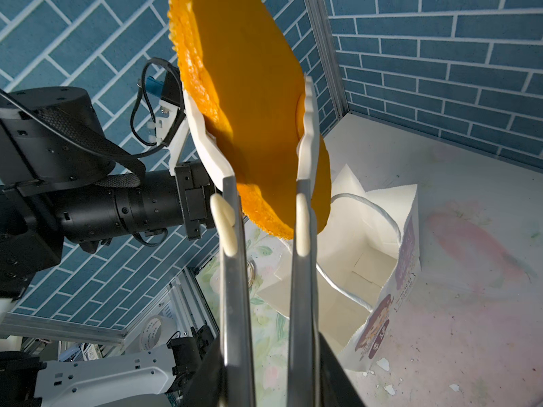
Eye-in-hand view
Prompt: Tell me the distance between the camera and the surface at (346, 107).
Response: About 818 mm

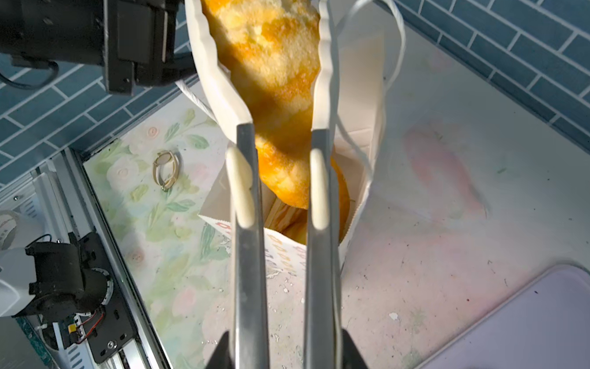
Prompt: Tell me the distance between the camera and the surface at (432, 29).
Response: About 637 mm

